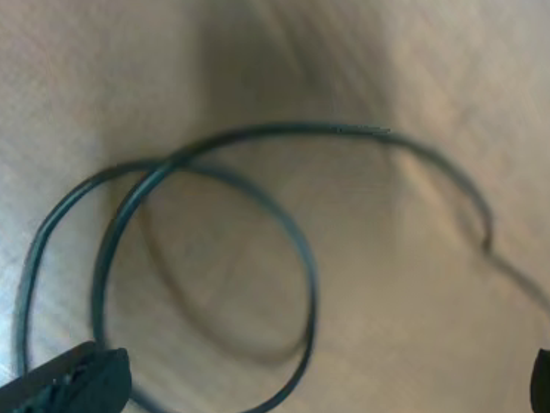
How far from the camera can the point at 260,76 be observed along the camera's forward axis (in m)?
0.250

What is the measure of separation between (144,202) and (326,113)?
4.20 inches

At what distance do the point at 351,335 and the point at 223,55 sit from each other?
163 millimetres

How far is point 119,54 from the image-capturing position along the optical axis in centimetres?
22.4

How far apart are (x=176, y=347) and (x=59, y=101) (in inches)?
4.72

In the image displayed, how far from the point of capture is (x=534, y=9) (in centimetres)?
33.4

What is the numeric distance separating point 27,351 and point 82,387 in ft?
0.468

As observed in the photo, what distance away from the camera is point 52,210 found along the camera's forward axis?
212 mm

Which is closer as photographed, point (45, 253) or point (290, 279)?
point (45, 253)

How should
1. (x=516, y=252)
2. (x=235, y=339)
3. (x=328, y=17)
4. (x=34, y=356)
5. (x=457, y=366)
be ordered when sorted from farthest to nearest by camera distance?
(x=516, y=252) > (x=457, y=366) > (x=328, y=17) > (x=235, y=339) > (x=34, y=356)

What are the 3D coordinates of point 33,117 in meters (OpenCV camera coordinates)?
(-0.099, -0.037, 0.211)

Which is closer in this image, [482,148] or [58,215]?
[58,215]

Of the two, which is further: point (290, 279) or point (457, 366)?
point (457, 366)

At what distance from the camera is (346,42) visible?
0.270 meters

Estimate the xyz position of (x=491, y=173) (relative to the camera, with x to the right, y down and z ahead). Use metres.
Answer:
(0.148, -0.022, 0.312)

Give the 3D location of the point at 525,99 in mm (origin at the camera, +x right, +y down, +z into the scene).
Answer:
(182, -77, 328)

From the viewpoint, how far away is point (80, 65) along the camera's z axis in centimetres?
21.8

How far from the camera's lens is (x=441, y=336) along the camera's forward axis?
291 mm

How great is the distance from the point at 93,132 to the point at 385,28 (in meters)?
0.174

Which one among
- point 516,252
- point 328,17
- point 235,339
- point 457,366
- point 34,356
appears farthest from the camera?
point 516,252

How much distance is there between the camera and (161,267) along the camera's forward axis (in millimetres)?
229

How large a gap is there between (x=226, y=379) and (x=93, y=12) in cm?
18.0

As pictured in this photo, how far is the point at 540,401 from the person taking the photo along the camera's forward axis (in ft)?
0.295
